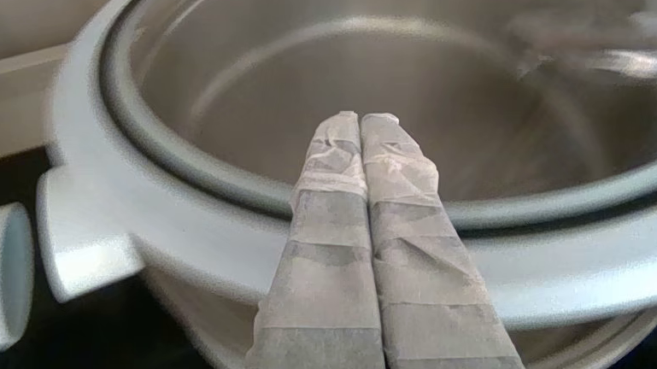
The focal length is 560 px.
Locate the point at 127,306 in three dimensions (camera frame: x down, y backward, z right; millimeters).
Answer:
(78, -356, -129)

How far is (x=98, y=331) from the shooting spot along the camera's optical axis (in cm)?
34.7

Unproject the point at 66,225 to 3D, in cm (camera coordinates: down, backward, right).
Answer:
(2.1, -28.1, -13.4)

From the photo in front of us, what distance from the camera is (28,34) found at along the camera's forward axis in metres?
0.450

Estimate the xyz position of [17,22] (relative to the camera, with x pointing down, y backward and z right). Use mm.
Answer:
(-131, -439, -252)

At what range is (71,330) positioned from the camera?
1.137 ft

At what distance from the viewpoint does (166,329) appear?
349 millimetres

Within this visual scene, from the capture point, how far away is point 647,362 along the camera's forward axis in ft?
1.203

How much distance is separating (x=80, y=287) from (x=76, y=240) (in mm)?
24

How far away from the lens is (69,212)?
0.284 meters

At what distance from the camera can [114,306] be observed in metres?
0.356

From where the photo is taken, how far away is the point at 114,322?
0.350 m

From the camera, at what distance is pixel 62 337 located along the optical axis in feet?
1.130
